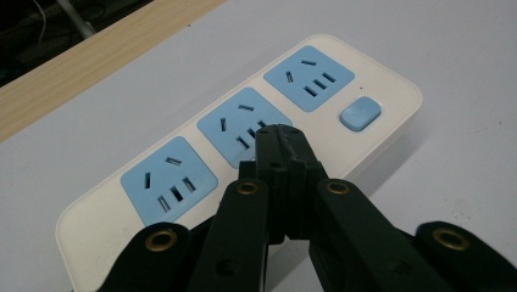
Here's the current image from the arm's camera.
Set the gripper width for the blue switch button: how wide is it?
0.5 inches
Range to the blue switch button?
4.6 inches
